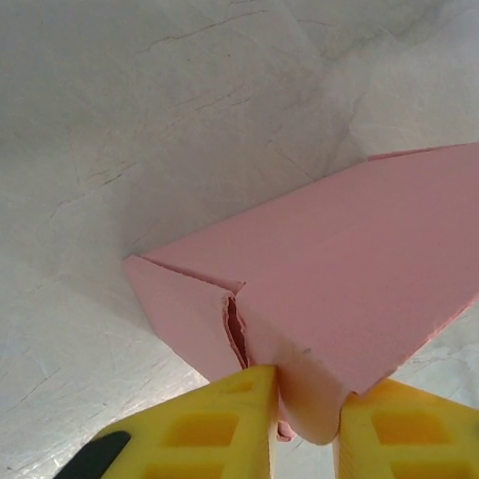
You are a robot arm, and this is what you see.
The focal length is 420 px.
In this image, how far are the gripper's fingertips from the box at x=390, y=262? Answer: Approx. 36 mm.
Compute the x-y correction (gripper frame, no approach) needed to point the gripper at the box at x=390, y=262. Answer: Right 22 mm; up 20 mm.
